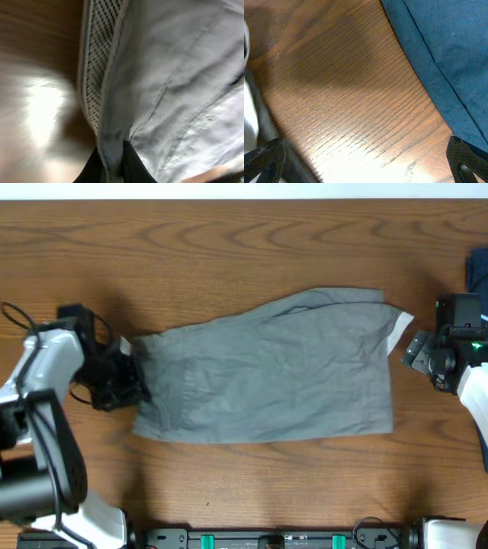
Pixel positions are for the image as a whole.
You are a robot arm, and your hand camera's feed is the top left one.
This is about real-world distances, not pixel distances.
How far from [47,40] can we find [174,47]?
0.257 feet

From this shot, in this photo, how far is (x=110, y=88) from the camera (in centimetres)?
9.8

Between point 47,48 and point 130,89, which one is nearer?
point 47,48

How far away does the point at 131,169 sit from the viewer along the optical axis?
0.062m

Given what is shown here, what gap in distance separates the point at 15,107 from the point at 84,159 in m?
0.081

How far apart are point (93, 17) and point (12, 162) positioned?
11.2 cm

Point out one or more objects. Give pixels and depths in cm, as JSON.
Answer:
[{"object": "shorts", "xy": [180, 76], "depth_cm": 12.6}]

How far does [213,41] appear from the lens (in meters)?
0.125

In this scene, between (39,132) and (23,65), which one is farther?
(39,132)

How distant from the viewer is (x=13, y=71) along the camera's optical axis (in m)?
0.078

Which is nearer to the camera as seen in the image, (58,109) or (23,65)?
(23,65)

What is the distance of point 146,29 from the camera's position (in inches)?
3.70

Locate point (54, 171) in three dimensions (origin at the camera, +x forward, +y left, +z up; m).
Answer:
(0.139, 0.058, -0.069)

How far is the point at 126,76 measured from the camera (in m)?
0.101

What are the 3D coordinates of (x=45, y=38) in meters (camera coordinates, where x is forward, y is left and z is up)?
(0.075, 0.036, 0.025)

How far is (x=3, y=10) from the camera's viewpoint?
0.206ft

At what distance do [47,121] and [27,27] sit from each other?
2.34 inches

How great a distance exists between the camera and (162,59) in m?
0.111
